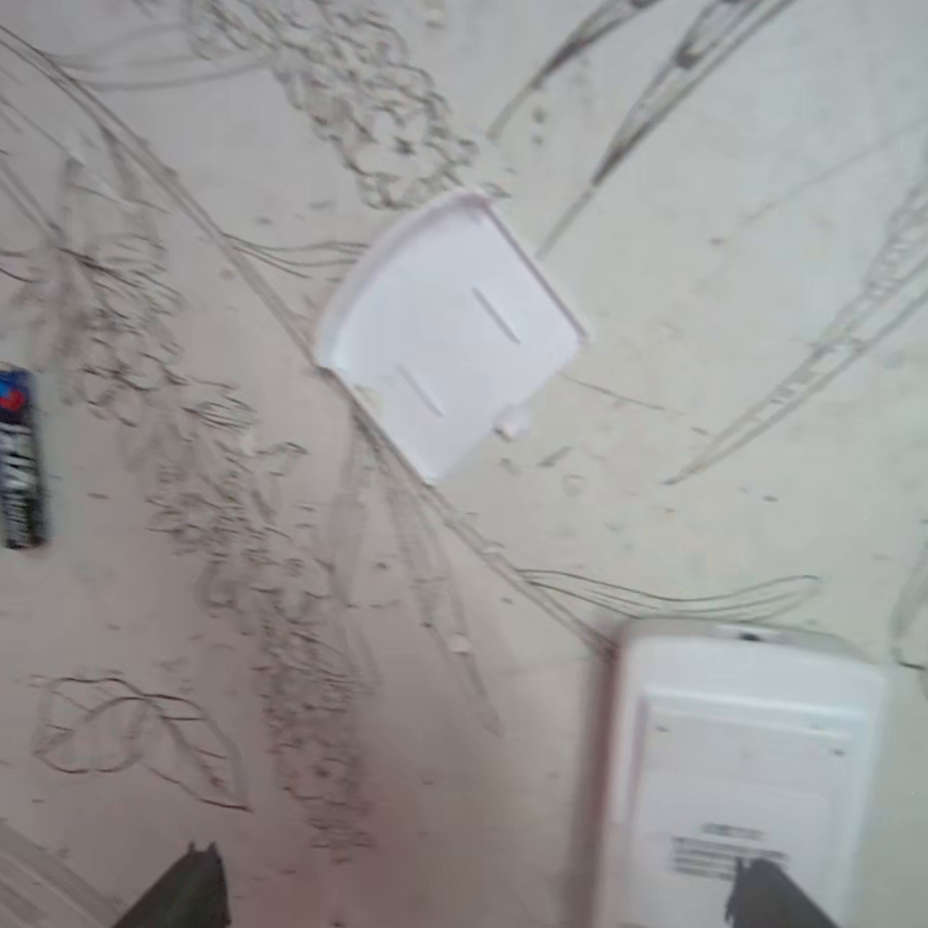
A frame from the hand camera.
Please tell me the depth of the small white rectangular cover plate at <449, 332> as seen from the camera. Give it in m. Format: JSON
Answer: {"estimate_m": 0.149}
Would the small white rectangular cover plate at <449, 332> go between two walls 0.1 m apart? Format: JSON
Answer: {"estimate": true}
